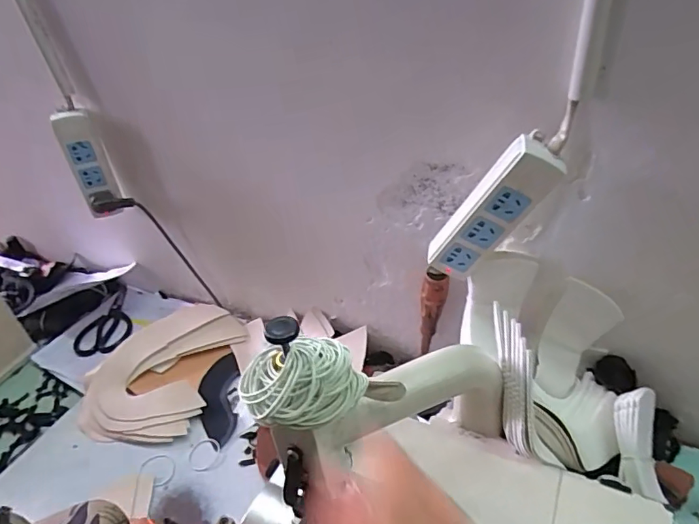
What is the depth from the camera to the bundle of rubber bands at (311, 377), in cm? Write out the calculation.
Edges: (238, 381), (369, 381)
True span across the line of sight: about 9.1 cm
Span in the image = 369 - 238 = 131 px
Focal length: about 490 px
Distance = focal length * true span / span in the image = 490 * 9.1 / 131 = 34.0 cm
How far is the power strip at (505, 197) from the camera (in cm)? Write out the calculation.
Edges: (547, 147), (436, 270)
True span across the line of sight: about 17.0 cm
Span in the image = sqrt((547 - 436)^2 + (270 - 147)^2) = 166 px
Distance = focal length * true span / span in the image = 490 * 17.0 / 166 = 50.2 cm
